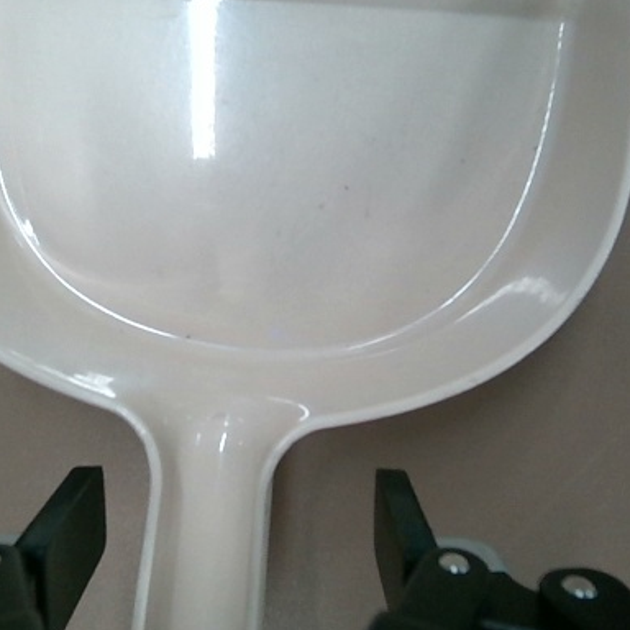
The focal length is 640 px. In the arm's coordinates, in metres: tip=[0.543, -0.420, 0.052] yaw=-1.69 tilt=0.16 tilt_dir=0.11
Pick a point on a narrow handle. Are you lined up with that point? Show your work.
Narrow handle: at (200, 588)
Spot straight below the gripper: (237, 519)
Offset right in the image ≈ -0.008 m
Offset up in the image ≈ -0.012 m
Image right, in the arm's axes = (cos(yaw), sin(yaw)) = (cos(-1.69), sin(-1.69)) = (-0.119, -0.993)
Image up, in the arm's axes = (-sin(yaw), cos(yaw)) = (0.993, -0.119)
Move = offset right × image right + offset up × image up = -0.008 × (-0.119, -0.993) + (-0.012) × (0.993, -0.119) = (-0.011, 0.009) m
New position = tip + move = (0.543, -0.420) + (-0.011, 0.009) = (0.532, -0.411) m
Length of the move = √((-0.011)² + 0.009²) = 0.014 m
Lined up (within 0.02 m)? 0.014 < 0.02, so yes
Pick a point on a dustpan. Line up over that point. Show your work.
Dustpan: at (251, 189)
Spot straight below the gripper: (237, 519)
Offset right in the image ≈ 0.001 m
Offset up in the image ≈ 0.096 m
Image right, in the arm's axes = (cos(yaw), sin(yaw)) = (cos(-1.69), sin(-1.69)) = (-0.119, -0.993)
Image up, in the arm's axes = (-sin(yaw), cos(yaw)) = (0.993, -0.119)
Move = offset right × image right + offset up × image up = 0.001 × (-0.119, -0.993) + 0.096 × (0.993, -0.119) = (0.095, -0.012) m
New position = tip + move = (0.543, -0.420) + (0.095, -0.012) = (0.638, -0.432) m
Length of the move = √(0.095² + (-0.012)²) = 0.096 m
Lined up to begin with (within 0.02 m)? 0.096 ≥ 0.02, so no
